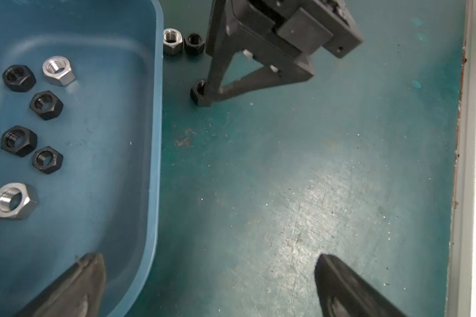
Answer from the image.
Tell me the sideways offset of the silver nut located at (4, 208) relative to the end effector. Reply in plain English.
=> Roughly 150 mm to the left for the silver nut located at (4, 208).
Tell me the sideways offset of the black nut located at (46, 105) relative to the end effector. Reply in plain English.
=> Roughly 145 mm to the left for the black nut located at (46, 105).
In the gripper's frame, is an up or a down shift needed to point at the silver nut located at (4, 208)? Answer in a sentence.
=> For pointing at the silver nut located at (4, 208), the required vertical shift in the gripper's frame is down.
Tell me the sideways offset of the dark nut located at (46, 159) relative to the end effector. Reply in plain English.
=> Roughly 133 mm to the left for the dark nut located at (46, 159).
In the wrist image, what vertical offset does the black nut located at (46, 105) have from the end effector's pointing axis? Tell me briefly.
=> 24 mm up in the wrist view.
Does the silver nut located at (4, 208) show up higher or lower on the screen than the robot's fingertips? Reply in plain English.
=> The silver nut located at (4, 208) is higher in the image.
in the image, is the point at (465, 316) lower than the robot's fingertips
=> Yes.
